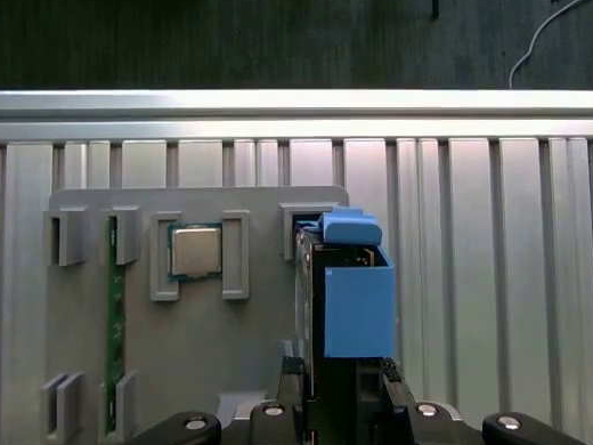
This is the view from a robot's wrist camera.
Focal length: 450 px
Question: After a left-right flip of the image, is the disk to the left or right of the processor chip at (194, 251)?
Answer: left

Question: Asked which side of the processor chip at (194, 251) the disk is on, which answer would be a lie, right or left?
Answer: left

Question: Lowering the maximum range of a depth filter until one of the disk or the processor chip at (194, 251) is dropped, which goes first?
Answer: the processor chip

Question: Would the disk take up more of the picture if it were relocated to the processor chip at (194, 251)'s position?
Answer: no

